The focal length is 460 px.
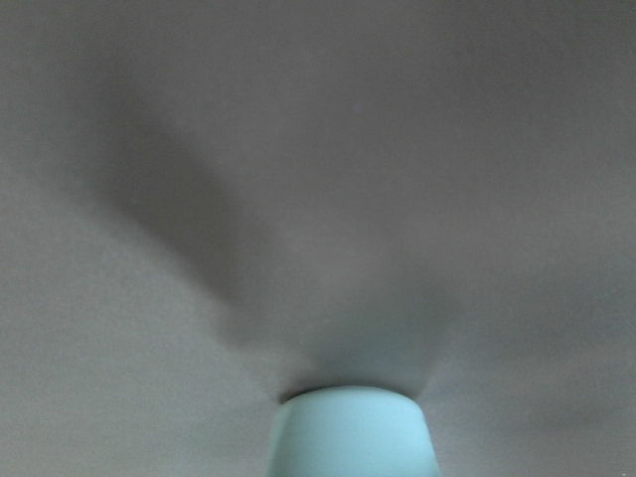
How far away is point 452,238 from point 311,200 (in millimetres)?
30

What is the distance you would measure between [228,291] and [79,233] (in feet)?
0.11

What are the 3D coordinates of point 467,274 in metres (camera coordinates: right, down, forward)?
(0.033, 0.007, 0.103)

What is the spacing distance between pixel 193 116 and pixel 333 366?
103 mm

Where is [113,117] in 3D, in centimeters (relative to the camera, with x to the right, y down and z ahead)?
(-2.9, -1.8, 6.6)

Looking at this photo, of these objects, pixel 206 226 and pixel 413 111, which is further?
pixel 206 226

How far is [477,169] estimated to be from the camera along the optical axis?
0.249 feet

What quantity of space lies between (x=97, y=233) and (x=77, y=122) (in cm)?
2.8

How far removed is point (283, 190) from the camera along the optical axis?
3.13 inches

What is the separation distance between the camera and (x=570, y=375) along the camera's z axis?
15.9 cm

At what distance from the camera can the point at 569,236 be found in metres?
0.09

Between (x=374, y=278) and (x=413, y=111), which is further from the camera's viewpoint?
(x=374, y=278)

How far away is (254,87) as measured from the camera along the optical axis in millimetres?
63

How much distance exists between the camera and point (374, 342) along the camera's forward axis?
133mm

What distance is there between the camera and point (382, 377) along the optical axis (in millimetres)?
158

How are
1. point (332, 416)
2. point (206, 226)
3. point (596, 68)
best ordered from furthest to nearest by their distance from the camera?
1. point (332, 416)
2. point (206, 226)
3. point (596, 68)

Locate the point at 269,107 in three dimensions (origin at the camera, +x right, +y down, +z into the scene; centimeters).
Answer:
(-0.7, -1.9, 6.5)

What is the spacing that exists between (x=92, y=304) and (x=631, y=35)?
11.6cm

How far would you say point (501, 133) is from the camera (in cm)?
7.0

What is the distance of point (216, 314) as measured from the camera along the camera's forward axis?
0.12 metres

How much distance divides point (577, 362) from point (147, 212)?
0.14m

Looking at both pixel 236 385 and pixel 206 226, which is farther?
pixel 236 385

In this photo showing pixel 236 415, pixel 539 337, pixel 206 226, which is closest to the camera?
pixel 206 226
